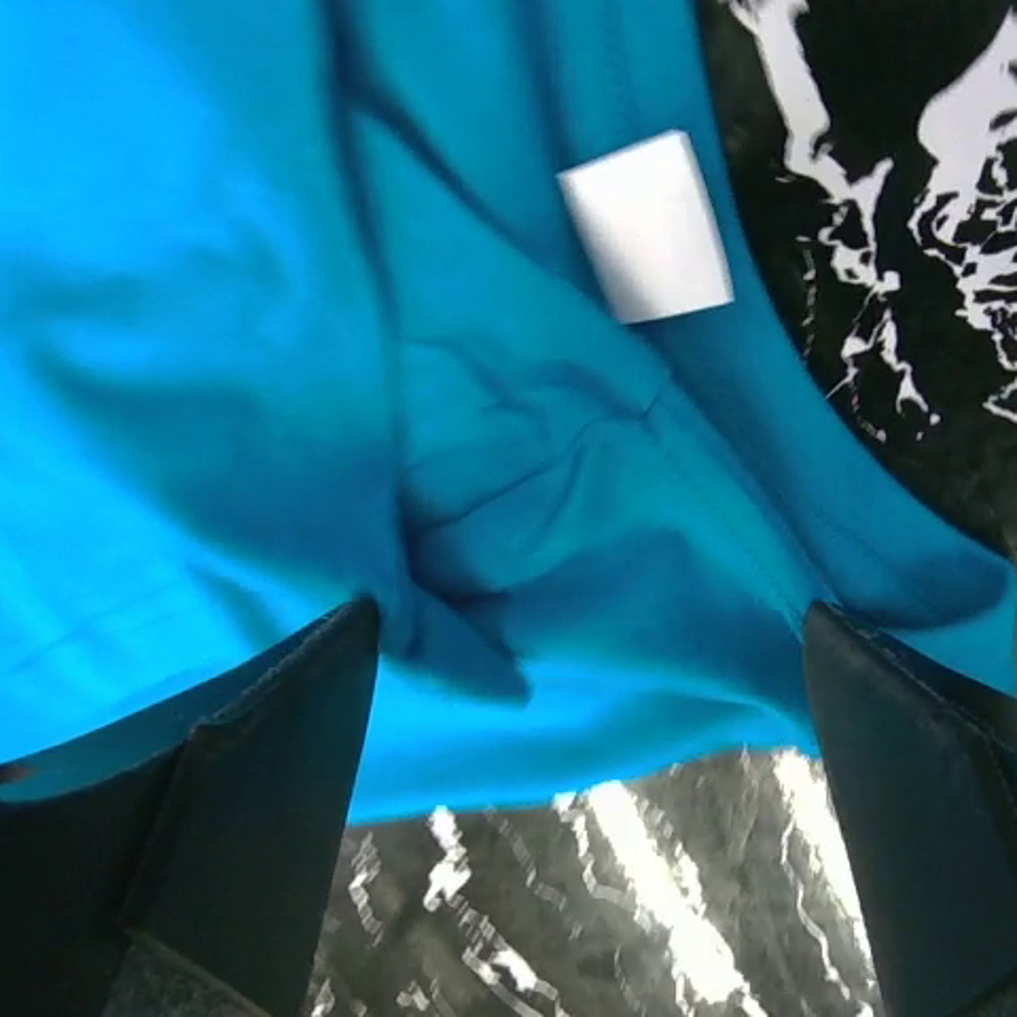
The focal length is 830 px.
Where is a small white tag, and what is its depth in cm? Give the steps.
Pixel: (638, 202)
Endpoints: (620, 151), (679, 315)
Size in the image = √((679 - 620)² + (315 - 151)²) = 174 px
Actual size ≈ 2.6 cm
Depth = focal length × actual size / size in the image = 830 × 2.6 / 174 = 12.4 cm
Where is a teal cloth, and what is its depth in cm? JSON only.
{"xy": [272, 354], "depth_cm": 14.8}
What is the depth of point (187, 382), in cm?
15.1
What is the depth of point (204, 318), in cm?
14.6
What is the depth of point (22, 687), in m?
0.22
